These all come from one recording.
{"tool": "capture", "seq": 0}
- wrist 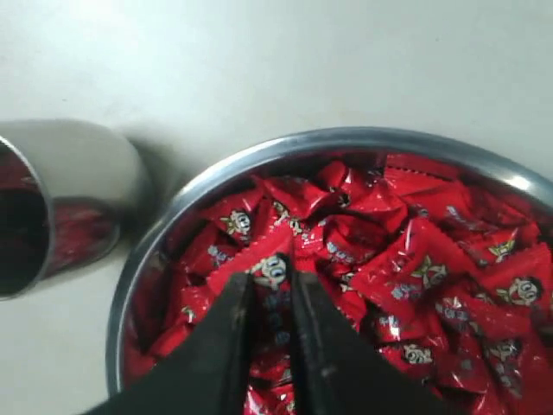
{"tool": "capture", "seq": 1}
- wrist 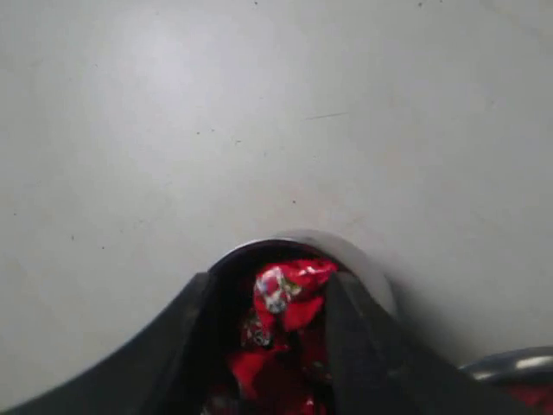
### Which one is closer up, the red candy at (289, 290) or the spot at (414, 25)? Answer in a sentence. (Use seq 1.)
When the red candy at (289, 290) and the spot at (414, 25) are compared by distance to the camera, the closer is the red candy at (289, 290).

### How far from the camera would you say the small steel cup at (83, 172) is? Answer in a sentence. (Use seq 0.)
From the lens, the small steel cup at (83, 172) is about 0.167 m away.

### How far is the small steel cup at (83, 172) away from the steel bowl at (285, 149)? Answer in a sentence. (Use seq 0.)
Measured in 3D, the distance from the small steel cup at (83, 172) to the steel bowl at (285, 149) is 0.080 m.

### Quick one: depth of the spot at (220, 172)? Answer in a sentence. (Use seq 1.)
From the lens, the spot at (220, 172) is about 0.231 m away.

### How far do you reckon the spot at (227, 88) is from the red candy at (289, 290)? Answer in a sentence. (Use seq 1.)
The red candy at (289, 290) lies at a distance from the spot at (227, 88) of about 0.136 m.

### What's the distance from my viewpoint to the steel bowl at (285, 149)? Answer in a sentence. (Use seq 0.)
The steel bowl at (285, 149) has a depth from the camera of 0.162 m.

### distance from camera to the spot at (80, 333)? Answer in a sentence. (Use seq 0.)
As far as I can tell, the spot at (80, 333) is 0.256 m from the camera.

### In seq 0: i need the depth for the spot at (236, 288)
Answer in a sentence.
From the lens, the spot at (236, 288) is about 0.104 m away.

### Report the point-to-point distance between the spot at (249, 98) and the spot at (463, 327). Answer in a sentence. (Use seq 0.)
Taking depth into account, the spot at (249, 98) and the spot at (463, 327) are 0.134 m apart.

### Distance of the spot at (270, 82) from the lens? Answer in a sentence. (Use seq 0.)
The image puts the spot at (270, 82) at a depth of 0.198 m.

